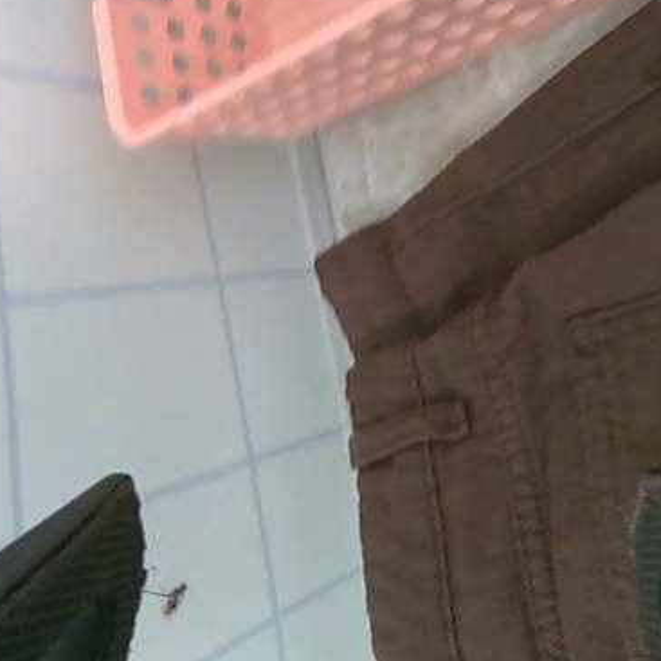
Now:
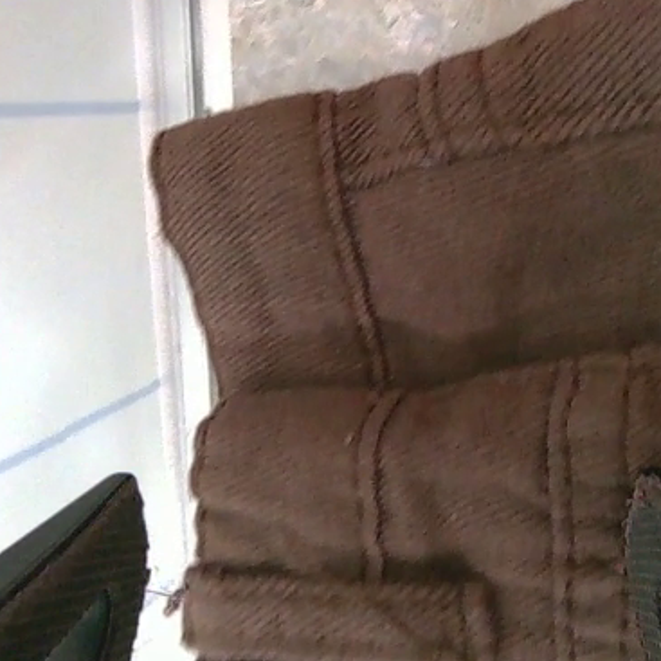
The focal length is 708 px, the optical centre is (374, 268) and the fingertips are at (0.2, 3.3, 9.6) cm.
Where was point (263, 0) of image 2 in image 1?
[352, 198]
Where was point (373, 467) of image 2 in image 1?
[411, 358]
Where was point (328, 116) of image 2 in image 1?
[378, 230]
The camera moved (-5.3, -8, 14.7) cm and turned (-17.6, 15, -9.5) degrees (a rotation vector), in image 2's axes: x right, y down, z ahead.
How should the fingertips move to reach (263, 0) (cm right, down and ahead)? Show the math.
In image 1: (352, 198)
Lens distortion: small
With the camera's turn undone = (352, 198) rotated by (17.6, -15, 9.5) degrees = (183, -65)
Disparity in x = 183 − 263 = -80 px
Pixels from centre = 183 − 374 = -191 px
Depth = (focal length × move right − pixels from centre × move ahead) / disparity = (708 × (-5.3) − (-191) × 14.7) / (-80) = (-3752.4 − (-2807.7)) / (-80) = -944.7 / (-80) = 11.8 cm
Right of the camera = (x − centre x) × depth / focal length = (263 − 374) × 11.8 / 708 = -1.9 cm
Down from the camera = (y − centre y) × depth / focal length = (0 − 268) × 11.8 / 708 = -4.5 cm
Offset = (right, down, depth) − fingertips = (-1.9, -4.5, 11.8) − (0.2, 3.3, 9.6) = (-2.1, -7.8, 2.2) cm
Between the fingers? no
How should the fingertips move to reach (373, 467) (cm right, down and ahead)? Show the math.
In image 1: (411, 358)
Lens distortion: small
With the camera's turn undone = (411, 358) rotated by (17.6, -15, 9.5) degrees = (225, 127)
Disparity in y = 127 − 467 = -340 px
Pixels from centre = 127 − 268 = -141 px
Depth = (focal length × move down − pixels from centre × move ahead) / disparity = (708 × (-8) − (-141) × 14.7) / (-340) = (-5664 − (-2072.7)) / (-340) = -3591.3 / (-340) = 10.6 cm
Right of the camera = (x − centre x) × depth / focal length = (373 − 374) × 10.6 / 708 = 0.0 cm
Down from the camera = (y − centre y) × depth / focal length = (467 − 268) × 10.6 / 708 = 3.0 cm
Offset = (right, down, depth) − fingertips = (0.0, 3.0, 10.6) − (0.2, 3.3, 9.6) = (-0.2, -0.3, 1.0) cm
Between the fingers? maybe
